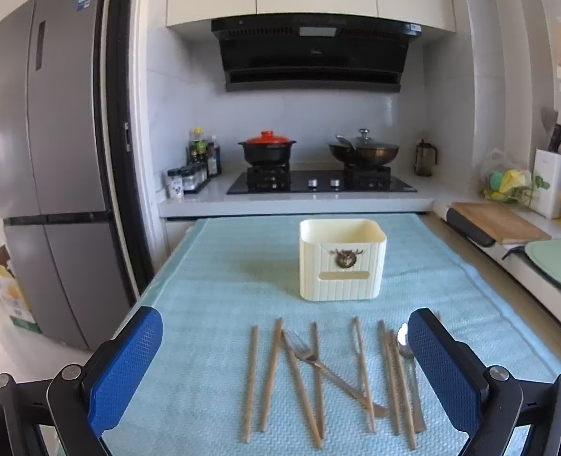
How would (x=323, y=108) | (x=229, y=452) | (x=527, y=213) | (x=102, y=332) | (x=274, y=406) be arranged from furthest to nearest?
(x=323, y=108) → (x=102, y=332) → (x=527, y=213) → (x=274, y=406) → (x=229, y=452)

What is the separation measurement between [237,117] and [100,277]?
3.353ft

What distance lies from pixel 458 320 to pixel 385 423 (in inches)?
10.70

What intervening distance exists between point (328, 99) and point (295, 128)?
0.231 m

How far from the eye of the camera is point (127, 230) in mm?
970

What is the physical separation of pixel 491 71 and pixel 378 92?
2.086 feet

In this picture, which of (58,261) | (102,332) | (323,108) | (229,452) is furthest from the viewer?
(323,108)

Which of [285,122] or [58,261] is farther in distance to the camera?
[285,122]

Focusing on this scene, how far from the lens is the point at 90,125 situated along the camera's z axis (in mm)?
847

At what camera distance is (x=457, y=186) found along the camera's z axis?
1.143 meters

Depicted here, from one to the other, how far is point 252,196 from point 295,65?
683 mm

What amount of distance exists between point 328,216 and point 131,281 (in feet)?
2.665

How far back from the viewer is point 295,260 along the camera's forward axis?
722 mm

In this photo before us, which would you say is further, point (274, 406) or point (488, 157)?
point (488, 157)

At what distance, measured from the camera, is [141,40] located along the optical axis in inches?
29.84

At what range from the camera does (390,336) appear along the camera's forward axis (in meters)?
0.443

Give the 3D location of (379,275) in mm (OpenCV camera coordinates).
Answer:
(189, 92, 533)

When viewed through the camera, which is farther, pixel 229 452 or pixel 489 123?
pixel 489 123

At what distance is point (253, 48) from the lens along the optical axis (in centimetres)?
114.6

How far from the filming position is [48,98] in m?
0.803

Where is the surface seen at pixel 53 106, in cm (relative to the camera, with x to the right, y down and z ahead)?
(-88.9, -47.2, 81.6)

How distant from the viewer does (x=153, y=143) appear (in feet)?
3.170

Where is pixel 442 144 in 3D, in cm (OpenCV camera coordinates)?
(79.4, -40.8, 124.6)
